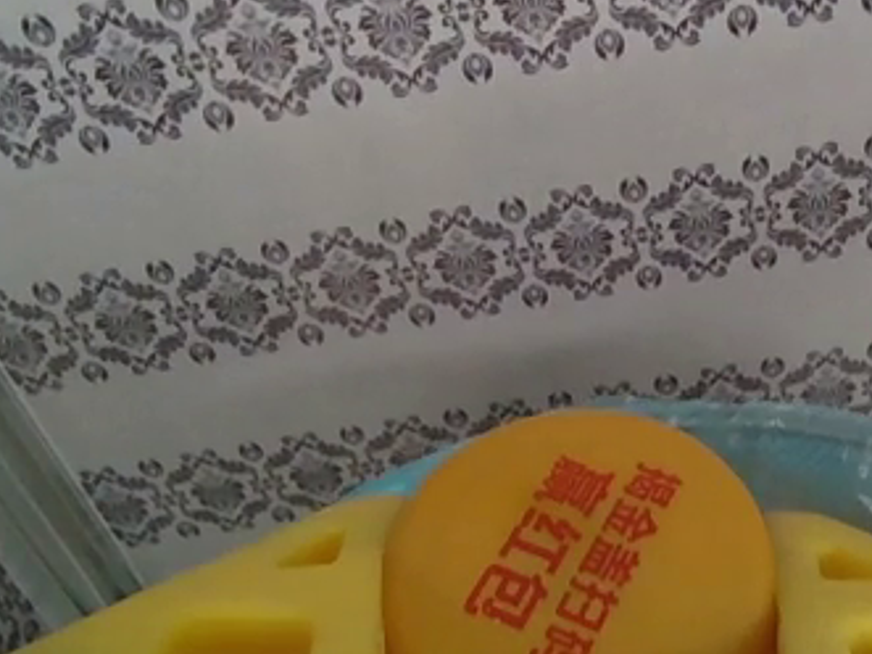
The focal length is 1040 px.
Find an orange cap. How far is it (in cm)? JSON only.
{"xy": [580, 573], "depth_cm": 7.9}
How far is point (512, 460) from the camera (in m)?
0.088
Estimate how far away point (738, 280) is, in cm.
54.0
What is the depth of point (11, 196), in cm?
48.7
